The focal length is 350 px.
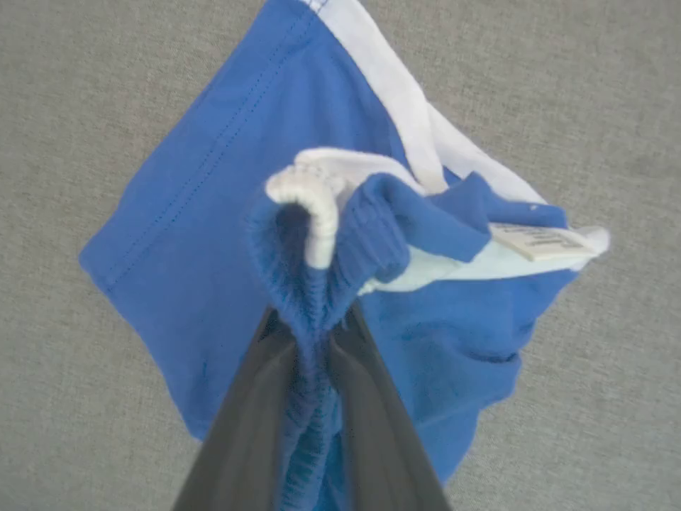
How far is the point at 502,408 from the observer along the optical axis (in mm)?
164

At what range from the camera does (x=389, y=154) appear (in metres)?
0.147

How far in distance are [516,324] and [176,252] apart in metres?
0.146

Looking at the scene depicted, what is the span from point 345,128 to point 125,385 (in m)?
0.158

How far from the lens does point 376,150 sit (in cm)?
14.8

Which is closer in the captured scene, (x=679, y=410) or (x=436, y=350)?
(x=436, y=350)

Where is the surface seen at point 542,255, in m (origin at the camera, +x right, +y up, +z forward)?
(0.067, 0.000, 0.124)

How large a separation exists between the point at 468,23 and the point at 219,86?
0.112m

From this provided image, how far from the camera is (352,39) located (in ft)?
0.476

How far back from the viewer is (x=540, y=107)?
0.160 m

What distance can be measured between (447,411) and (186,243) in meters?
0.127

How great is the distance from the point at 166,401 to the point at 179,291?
5.5 centimetres

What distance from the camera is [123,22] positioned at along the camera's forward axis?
0.480 ft

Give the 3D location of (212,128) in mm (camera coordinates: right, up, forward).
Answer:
(-56, 56, 147)

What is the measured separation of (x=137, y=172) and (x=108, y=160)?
1.7 centimetres

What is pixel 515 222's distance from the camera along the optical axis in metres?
0.137

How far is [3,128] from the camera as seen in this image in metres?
0.145

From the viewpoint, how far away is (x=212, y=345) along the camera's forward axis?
153 mm

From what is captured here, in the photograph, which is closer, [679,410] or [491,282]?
[491,282]

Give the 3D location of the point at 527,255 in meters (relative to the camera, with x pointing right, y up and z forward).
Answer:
(0.061, 0.000, 0.122)
